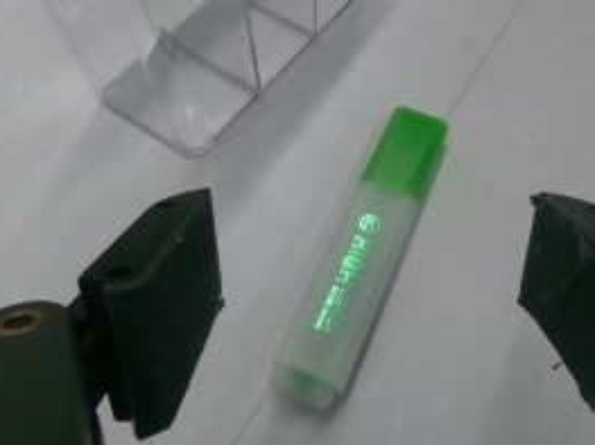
Operator: What's the camera's distance to the green pen? In cm, please.
Robot: 16.9 cm
Operator: Looking at the green pen, how wide is it? In cm, please.
Robot: 2.6 cm
